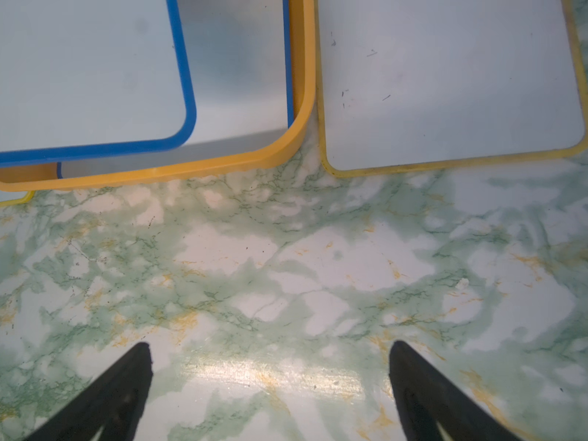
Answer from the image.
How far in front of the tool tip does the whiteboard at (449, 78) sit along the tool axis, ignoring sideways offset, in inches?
7.5
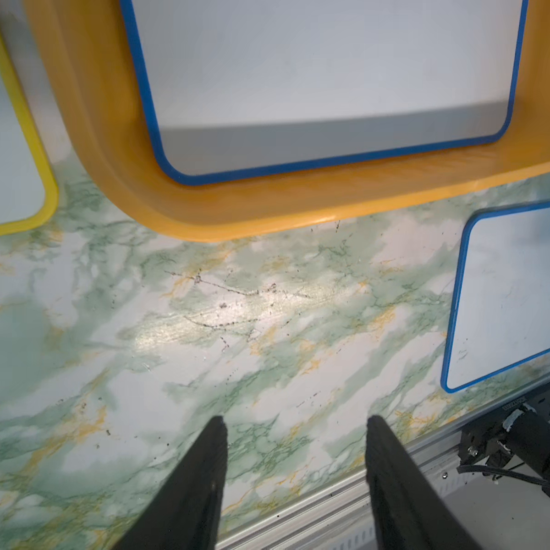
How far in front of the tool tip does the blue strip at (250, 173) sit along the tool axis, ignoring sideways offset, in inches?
5.7
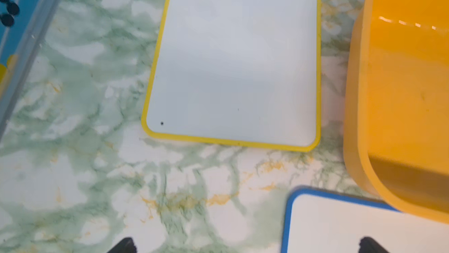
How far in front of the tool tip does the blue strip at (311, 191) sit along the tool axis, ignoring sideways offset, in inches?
5.2
